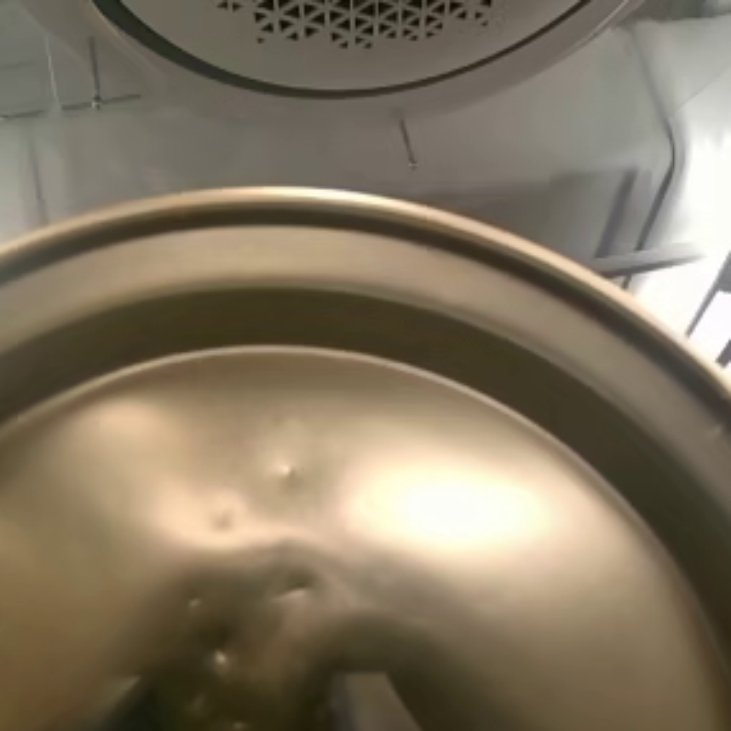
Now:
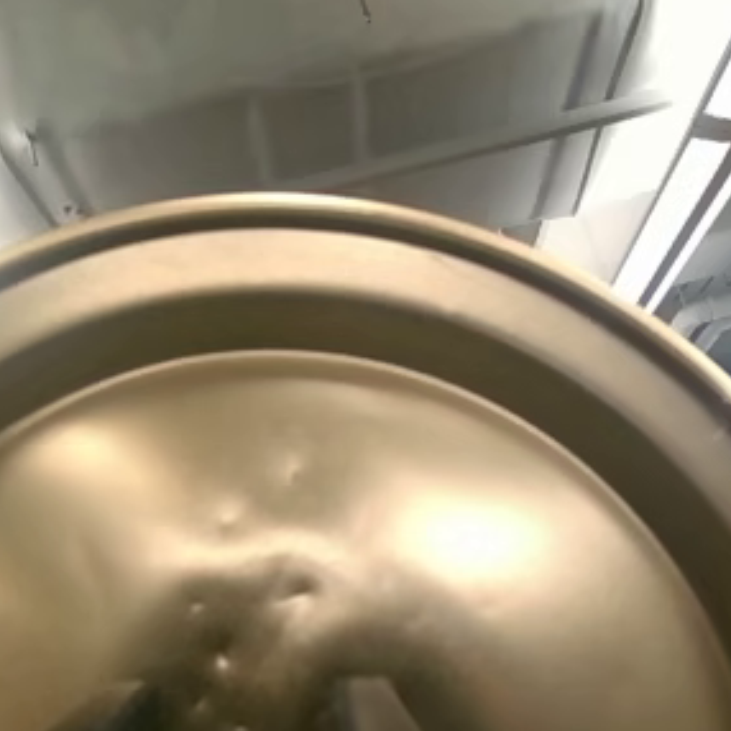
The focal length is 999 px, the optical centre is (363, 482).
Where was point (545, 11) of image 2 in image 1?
[581, 166]
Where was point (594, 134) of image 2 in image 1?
[624, 280]
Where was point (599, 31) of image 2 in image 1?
[632, 188]
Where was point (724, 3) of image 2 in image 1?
out of view
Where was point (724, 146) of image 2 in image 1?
out of view
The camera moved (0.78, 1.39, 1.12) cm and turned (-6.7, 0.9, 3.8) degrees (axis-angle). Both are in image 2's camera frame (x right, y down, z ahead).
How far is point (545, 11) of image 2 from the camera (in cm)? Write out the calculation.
Match in image 1: (581, 166)
Lens distortion: small
Without the rotation = (581, 166) rotated by (6.7, -0.9, -3.8) degrees = (548, 19)
Disparity in y = 19 - 11 = 8 px, too small to triangulate
Depth by eye ≈ 206.5 cm
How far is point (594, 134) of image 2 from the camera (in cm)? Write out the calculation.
Match in image 1: (624, 280)
Lens distortion: small
Without the rotation = (624, 280) rotated by (6.7, -0.9, -3.8) degrees = (597, 139)
Disparity in y = 139 - 134 = 5 px, too small to triangulate
Depth by eye ≈ 251.9 cm
